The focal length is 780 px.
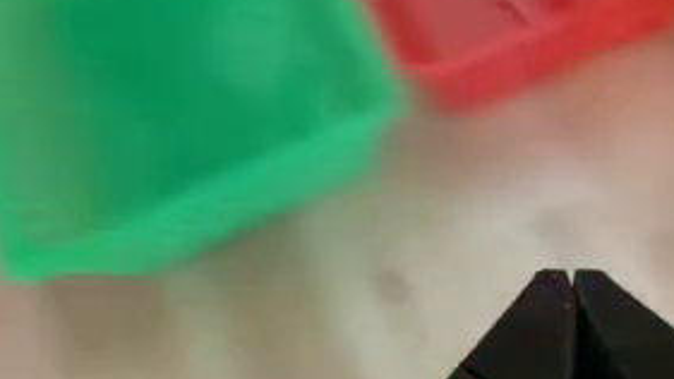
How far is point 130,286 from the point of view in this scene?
0.27m

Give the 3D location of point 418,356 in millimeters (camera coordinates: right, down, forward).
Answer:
(26, 52, 243)

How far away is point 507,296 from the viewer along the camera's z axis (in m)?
0.24

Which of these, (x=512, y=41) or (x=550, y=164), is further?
(x=550, y=164)

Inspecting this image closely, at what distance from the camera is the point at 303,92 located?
28.0 centimetres

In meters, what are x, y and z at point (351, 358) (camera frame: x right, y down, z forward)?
(0.005, 0.052, 0.247)

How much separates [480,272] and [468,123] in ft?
0.17

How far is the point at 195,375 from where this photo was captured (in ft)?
0.84

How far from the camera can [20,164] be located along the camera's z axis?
0.25m

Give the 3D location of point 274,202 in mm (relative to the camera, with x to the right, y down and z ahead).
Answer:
(-18, 4, 251)

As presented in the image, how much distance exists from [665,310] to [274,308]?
124 mm

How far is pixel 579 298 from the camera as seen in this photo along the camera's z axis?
9.0 centimetres

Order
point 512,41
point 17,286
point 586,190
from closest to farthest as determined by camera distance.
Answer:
point 512,41 < point 586,190 < point 17,286

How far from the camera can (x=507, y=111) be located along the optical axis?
0.871 ft

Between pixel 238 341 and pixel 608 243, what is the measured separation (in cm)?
12.1

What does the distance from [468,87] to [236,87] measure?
89mm

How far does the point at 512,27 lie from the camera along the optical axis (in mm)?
274

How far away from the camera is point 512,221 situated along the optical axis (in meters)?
0.25

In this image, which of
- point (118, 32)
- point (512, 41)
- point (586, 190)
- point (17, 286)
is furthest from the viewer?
point (118, 32)

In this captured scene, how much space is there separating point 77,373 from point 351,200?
99 millimetres

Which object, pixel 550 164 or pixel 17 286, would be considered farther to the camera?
pixel 17 286

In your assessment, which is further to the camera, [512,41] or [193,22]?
[193,22]

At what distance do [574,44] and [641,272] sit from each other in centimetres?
7.6
